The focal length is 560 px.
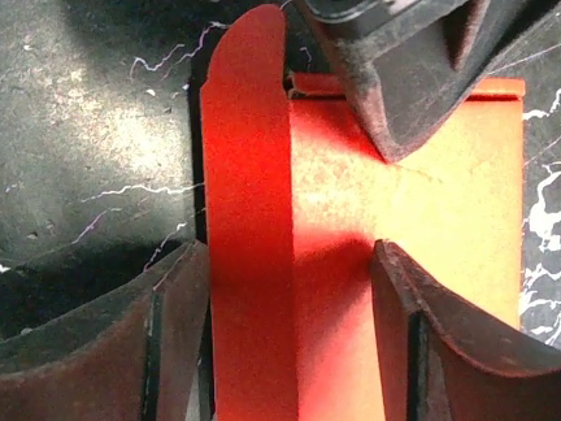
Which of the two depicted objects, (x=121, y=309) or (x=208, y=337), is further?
(x=208, y=337)

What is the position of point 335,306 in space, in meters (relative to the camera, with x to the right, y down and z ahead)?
(0.014, 0.024, 0.145)

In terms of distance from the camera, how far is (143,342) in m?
0.094

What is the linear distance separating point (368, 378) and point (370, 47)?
0.105 metres

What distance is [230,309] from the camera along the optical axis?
0.148m

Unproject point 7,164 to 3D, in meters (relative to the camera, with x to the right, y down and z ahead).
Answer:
(-0.063, -0.011, 0.133)

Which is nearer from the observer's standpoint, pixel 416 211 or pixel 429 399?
pixel 429 399

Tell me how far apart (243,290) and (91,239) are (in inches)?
1.56

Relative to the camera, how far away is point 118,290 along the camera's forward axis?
4.25 inches

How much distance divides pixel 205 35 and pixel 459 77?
0.068 metres

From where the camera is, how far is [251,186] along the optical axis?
0.139 meters

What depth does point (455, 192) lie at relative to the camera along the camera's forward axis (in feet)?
0.537

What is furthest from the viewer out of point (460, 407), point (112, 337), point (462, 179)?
point (462, 179)

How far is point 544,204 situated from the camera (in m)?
0.216

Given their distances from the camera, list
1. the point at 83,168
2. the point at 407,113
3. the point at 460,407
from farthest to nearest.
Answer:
the point at 83,168
the point at 407,113
the point at 460,407

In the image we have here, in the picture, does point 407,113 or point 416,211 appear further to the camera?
point 416,211

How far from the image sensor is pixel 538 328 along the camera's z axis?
8.79 inches

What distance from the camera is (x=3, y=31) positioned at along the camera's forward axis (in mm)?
129

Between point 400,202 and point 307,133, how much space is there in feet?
0.119

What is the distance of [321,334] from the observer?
0.143 m

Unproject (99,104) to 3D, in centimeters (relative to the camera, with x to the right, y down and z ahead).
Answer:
(-4.4, -2.6, 14.0)

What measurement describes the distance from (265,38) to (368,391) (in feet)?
0.318
